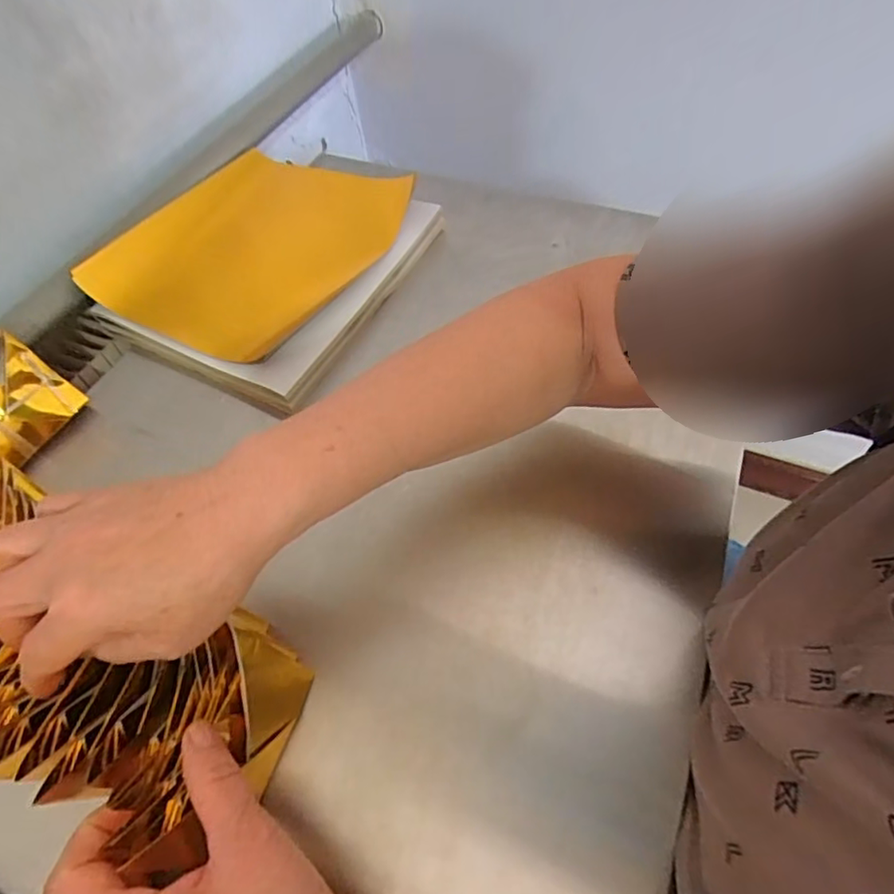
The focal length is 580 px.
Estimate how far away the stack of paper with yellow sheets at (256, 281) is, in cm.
53.9
